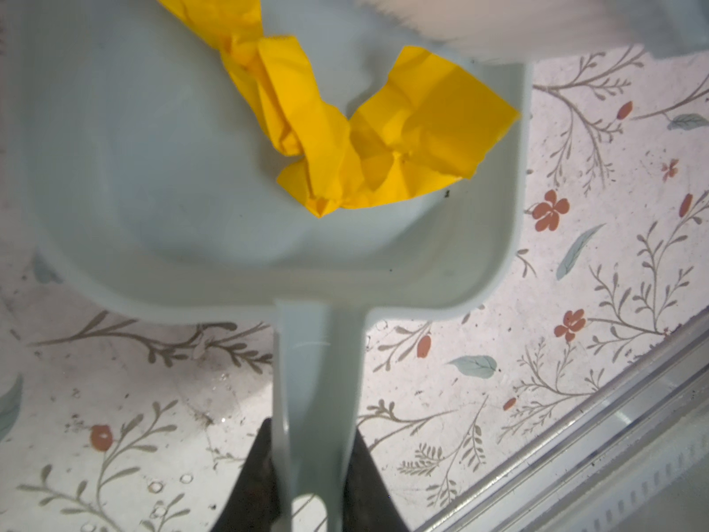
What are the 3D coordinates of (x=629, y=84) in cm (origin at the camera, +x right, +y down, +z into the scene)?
(11.1, -7.0, 14.3)

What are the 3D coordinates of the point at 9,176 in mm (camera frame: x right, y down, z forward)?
(-96, -24, 69)

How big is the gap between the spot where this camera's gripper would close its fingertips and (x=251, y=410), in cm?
3.6

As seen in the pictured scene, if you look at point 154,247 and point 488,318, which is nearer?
point 154,247

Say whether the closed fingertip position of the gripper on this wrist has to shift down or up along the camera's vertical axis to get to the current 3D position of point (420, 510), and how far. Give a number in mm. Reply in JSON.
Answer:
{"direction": "down", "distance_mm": 77}

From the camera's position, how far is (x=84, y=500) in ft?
0.33

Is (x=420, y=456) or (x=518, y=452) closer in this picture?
(x=420, y=456)

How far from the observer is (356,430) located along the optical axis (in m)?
0.09

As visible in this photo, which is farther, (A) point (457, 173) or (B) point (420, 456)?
(B) point (420, 456)

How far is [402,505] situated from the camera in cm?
16.8

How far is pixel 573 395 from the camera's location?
19.5 cm

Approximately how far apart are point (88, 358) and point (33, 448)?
3.9 centimetres

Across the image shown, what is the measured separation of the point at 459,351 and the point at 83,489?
165 millimetres

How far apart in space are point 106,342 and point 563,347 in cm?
21.3

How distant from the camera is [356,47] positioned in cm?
9.5

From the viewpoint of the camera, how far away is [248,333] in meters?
0.11

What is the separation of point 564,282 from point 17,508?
9.75 inches

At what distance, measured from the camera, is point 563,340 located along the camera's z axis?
0.18 m

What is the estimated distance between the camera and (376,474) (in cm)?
7.4

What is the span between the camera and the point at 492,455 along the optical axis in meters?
0.18

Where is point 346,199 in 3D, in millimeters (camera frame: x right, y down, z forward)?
(-3, -18, 88)

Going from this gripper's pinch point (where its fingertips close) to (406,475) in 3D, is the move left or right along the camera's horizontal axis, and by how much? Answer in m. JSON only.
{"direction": "right", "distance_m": 0.042}

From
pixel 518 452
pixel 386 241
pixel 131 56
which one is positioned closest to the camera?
pixel 131 56

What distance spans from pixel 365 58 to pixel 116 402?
0.458 feet

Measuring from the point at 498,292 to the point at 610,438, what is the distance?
15.3 cm

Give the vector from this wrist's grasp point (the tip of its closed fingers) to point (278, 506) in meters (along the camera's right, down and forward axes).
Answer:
(-0.002, 0.003, -0.024)

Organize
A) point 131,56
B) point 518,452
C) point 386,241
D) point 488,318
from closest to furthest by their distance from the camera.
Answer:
point 131,56
point 386,241
point 488,318
point 518,452
